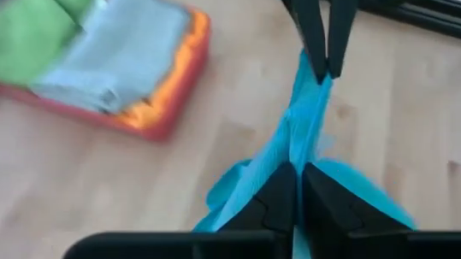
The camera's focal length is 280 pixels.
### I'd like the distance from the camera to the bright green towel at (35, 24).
33.7cm

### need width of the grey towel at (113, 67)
11.2cm

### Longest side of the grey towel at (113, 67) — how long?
16.2cm

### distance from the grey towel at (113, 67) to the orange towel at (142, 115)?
7.9cm

